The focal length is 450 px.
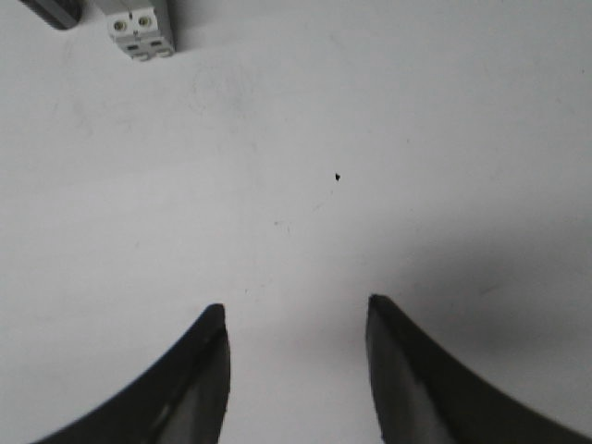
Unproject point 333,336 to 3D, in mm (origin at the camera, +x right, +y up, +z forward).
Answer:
(30, -92, 334)

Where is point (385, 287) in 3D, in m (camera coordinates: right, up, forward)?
(0.068, -0.056, 0.336)

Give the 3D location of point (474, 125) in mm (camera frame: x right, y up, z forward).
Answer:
(137, 65, 344)

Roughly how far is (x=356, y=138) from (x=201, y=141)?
0.120 m

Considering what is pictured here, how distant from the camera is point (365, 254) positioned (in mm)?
339

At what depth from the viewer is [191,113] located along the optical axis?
1.167 feet

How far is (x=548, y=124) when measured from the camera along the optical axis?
34.2 cm

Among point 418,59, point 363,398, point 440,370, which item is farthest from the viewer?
point 418,59

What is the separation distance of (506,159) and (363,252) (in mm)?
127

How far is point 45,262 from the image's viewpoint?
1.148ft

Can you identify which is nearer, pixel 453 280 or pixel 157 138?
pixel 453 280

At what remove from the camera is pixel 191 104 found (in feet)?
1.170

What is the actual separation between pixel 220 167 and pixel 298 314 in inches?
4.96

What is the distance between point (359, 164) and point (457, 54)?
0.371 feet

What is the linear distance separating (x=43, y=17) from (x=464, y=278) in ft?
1.214

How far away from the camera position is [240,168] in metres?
0.350

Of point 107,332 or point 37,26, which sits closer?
point 107,332

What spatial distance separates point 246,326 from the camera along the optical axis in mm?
338

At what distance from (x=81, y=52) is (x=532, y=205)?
365 millimetres

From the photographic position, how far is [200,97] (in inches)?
14.04

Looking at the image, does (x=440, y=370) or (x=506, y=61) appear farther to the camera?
(x=506, y=61)

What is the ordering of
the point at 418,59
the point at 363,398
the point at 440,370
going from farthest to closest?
the point at 418,59 → the point at 363,398 → the point at 440,370

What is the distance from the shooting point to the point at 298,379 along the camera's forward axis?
1.091 feet
